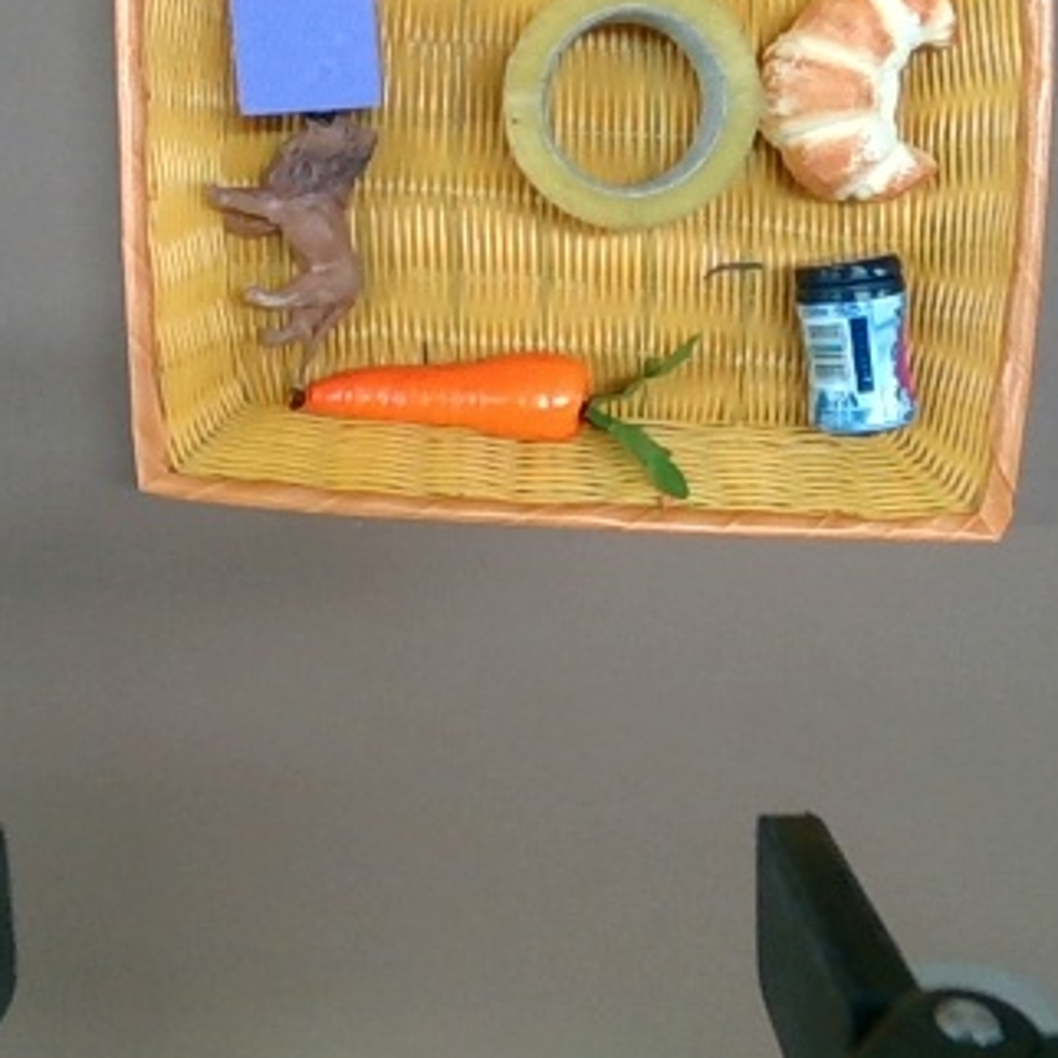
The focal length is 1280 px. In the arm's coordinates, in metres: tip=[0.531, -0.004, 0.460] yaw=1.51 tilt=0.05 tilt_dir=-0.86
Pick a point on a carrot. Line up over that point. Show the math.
Carrot: at (524, 395)
Where the gripper would land: (473, 360)
Gap right in the image ~ 0.023 m
Gap up in the image ~ -0.014 m
Image right, in the arm's axes = (cos(yaw), sin(yaw)) = (cos(1.51), sin(1.51)) = (0.061, 0.998)
Image up, in the arm's axes = (-sin(yaw), cos(yaw)) = (-0.998, 0.061)
Move = gap right * image right + gap up * image up = 0.023 * (0.061, 0.998) + (-0.014) * (-0.998, 0.061) = (0.015, 0.022) m
Target = tip + move = (0.531, -0.004) + (0.015, 0.022) = (0.546, 0.018) m
Distance to move = sqrt(0.015**2 + 0.022**2) = 0.027 m
Lined up before the move (within 0.02 m)? 0.027 >= 0.02, so no
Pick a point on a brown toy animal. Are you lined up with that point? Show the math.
Brown toy animal: at (307, 192)
Where the gripper would land: (473, 360)
Gap right in the image ~ -0.074 m
Gap up in the image ~ 0.080 m
Image right, in the arm's axes = (cos(yaw), sin(yaw)) = (cos(1.51), sin(1.51)) = (0.061, 0.998)
Image up, in the arm's axes = (-sin(yaw), cos(yaw)) = (-0.998, 0.061)
Move = gap right * image right + gap up * image up = -0.074 * (0.061, 0.998) + 0.080 * (-0.998, 0.061) = (-0.084, -0.069) m
Target = tip + move = (0.531, -0.004) + (-0.084, -0.069) = (0.447, -0.073) m
Distance to move = sqrt((-0.084)**2 + (-0.069)**2) = 0.109 m
Lined up (within 0.02 m)? 0.109 >= 0.02, so no
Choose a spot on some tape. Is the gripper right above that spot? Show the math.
Tape: at (655, 1)
Where the gripper would land: (473, 360)
Gap right in the image ~ 0.079 m
Gap up in the image ~ 0.159 m
Image right, in the arm's axes = (cos(yaw), sin(yaw)) = (cos(1.51), sin(1.51)) = (0.061, 0.998)
Image up, in the arm's axes = (-sin(yaw), cos(yaw)) = (-0.998, 0.061)
Move = gap right * image right + gap up * image up = 0.079 * (0.061, 0.998) + 0.159 * (-0.998, 0.061) = (-0.154, 0.089) m
Target = tip + move = (0.531, -0.004) + (-0.154, 0.089) = (0.377, 0.085) m
Distance to move = sqrt((-0.154)**2 + 0.089**2) = 0.178 m
Lined up (within 0.02 m)? 0.178 >= 0.02, so no
